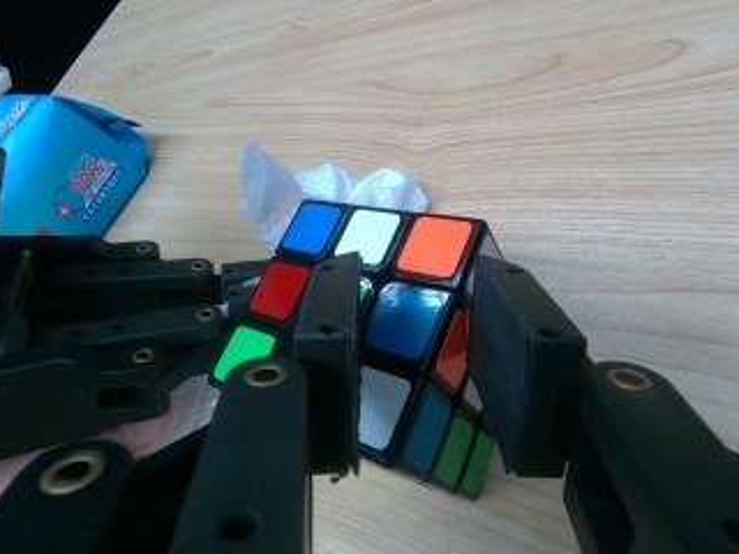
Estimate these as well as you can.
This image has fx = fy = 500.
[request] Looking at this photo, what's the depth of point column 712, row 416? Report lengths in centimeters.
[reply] Maybe 12.0 cm.
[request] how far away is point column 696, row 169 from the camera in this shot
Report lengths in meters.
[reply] I'd say 0.152 m.
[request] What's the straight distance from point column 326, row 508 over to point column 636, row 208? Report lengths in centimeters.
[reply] Roughly 13.2 cm.
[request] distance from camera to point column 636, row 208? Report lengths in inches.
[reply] Estimated at 6.1 in.
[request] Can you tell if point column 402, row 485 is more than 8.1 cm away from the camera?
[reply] Yes
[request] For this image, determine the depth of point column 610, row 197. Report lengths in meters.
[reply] I'd say 0.160 m.
